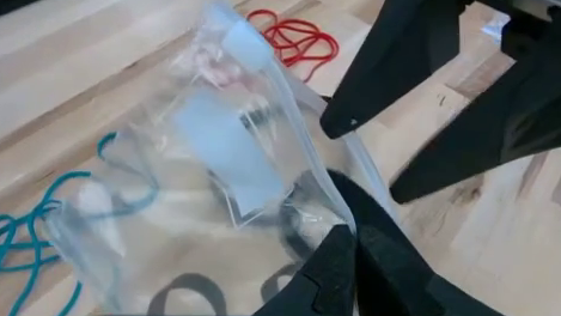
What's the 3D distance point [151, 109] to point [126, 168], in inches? 2.4
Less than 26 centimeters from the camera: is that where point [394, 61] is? Yes.
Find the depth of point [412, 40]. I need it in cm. 13.5
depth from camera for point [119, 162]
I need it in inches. 11.7
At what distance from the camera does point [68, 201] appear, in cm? 27.4
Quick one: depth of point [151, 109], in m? 0.329
